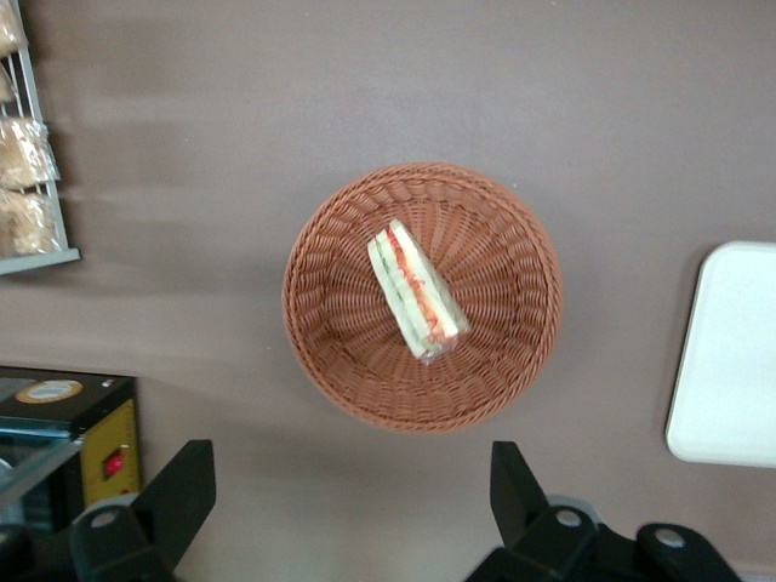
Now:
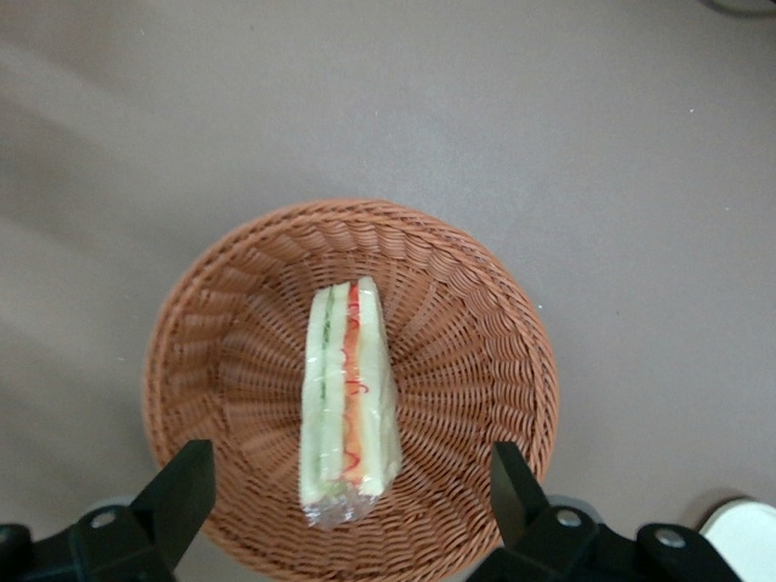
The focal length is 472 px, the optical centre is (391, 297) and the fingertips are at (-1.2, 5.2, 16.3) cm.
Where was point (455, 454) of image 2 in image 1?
[504, 307]
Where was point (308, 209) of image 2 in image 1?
[339, 195]
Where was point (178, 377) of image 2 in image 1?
[311, 336]
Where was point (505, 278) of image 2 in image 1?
[477, 177]
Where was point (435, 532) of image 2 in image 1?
[513, 360]
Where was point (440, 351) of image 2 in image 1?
[462, 244]
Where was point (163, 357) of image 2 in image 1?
[296, 326]
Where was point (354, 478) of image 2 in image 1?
[439, 330]
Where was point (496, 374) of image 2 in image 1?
[504, 241]
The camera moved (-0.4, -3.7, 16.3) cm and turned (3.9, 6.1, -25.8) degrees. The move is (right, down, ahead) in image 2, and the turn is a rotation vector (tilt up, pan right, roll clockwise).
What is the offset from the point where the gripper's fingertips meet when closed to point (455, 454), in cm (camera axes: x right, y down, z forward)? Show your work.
In image 1: (504, 307)
Lens distortion: small
Corrected for the turn = (504, 307) rotated by (-3.9, -6.1, 25.8) degrees = (432, 374)
Disparity in y = 374 - 454 = -80 px
Pixels from centre = 374 - 297 = 77 px
Depth = (focal length · move down - pixels from centre · move ahead) / disparity = (472 · (-3.7) - 77 · 16.3) / (-80) = (-1746.4 - 1255.1) / (-80) = -3001.5 / (-80) = 37.5 cm
Right of the camera = (x - centre x) · depth / focal length = (455 - 391) · 37.5 / 472 = 5.1 cm
Down from the camera = (y - centre y) · depth / focal length = (454 - 297) · 37.5 / 472 = 12.5 cm
Offset = (right, down, depth) - fingertips = (5.1, 12.5, 37.5) - (-1.2, 5.2, 16.3) = (6.3, 7.3, 21.2) cm
Between the fingers? no
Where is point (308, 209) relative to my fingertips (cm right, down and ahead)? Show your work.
In image 1: (339, 195)
Lens distortion: small
Corrected for the turn = (339, 195) rotated by (-3.9, -6.1, 25.8) degrees = (333, 203)
Disparity in x = 333 - 308 = 25 px
Pixels from centre = 333 - 391 = -58 px
Depth = (focal length · move right - pixels from centre · move ahead) / disparity = (472 · (-0.4) - (-58) · 16.3) / 25 = (-188.8 - (-945.4)) / 25 = 756.6 / 25 = 30.3 cm
Right of the camera = (x - centre x) · depth / focal length = (308 - 391) · 30.3 / 472 = -5.3 cm
Down from the camera = (y - centre y) · depth / focal length = (209 - 297) · 30.3 / 472 = -5.6 cm
Offset = (right, down, depth) - fingertips = (-5.3, -5.6, 30.3) - (-1.2, 5.2, 16.3) = (-4.1, -10.8, 14.0) cm
Between the fingers? no
